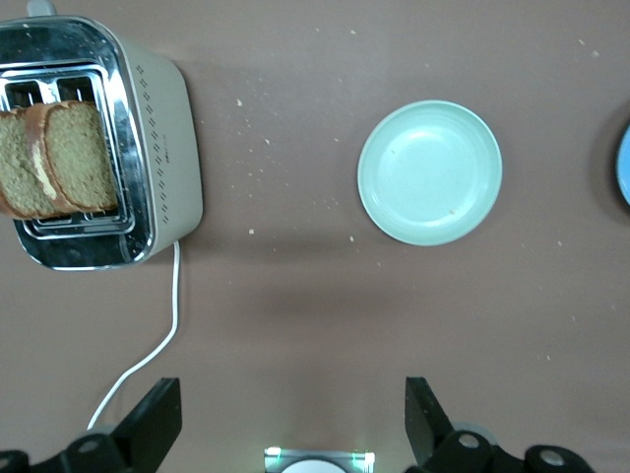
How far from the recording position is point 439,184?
1.796 feet

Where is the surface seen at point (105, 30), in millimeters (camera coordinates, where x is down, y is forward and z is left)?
(-201, 360, 202)

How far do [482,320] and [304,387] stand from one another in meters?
0.31

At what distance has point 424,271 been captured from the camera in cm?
58.5

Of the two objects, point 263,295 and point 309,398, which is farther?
point 309,398

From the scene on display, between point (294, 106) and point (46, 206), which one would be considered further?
point (294, 106)

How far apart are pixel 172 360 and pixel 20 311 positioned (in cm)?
26.1

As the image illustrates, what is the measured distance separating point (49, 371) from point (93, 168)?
459mm

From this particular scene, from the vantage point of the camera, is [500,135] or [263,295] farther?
[263,295]

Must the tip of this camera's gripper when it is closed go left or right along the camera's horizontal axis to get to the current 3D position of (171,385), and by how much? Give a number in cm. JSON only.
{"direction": "left", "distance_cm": 4.5}

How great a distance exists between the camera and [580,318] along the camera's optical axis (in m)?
0.60

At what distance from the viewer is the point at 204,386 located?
0.65 m

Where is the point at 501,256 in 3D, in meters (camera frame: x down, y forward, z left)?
(0.024, 0.577, -0.278)

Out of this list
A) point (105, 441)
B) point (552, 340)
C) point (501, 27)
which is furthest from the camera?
point (552, 340)

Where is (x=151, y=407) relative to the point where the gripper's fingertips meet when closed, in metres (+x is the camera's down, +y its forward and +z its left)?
(-0.007, -0.039, 0.045)

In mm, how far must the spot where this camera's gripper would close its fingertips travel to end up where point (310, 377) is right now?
500

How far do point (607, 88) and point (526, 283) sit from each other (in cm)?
29.2

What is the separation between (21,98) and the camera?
37.6 centimetres

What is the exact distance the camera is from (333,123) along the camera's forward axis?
538mm

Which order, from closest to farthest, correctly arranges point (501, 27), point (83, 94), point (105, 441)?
point (105, 441) < point (83, 94) < point (501, 27)

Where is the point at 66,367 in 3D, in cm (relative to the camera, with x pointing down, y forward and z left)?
(21.5, 64.5, 42.9)

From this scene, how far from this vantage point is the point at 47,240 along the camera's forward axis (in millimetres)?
402

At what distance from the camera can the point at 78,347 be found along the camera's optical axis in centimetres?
63.4

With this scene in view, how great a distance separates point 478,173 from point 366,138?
166 mm

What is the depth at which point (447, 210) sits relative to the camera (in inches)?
21.85

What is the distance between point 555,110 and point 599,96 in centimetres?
6.0

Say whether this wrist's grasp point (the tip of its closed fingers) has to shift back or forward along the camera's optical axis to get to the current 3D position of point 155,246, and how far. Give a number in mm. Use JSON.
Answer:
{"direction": "forward", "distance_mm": 250}
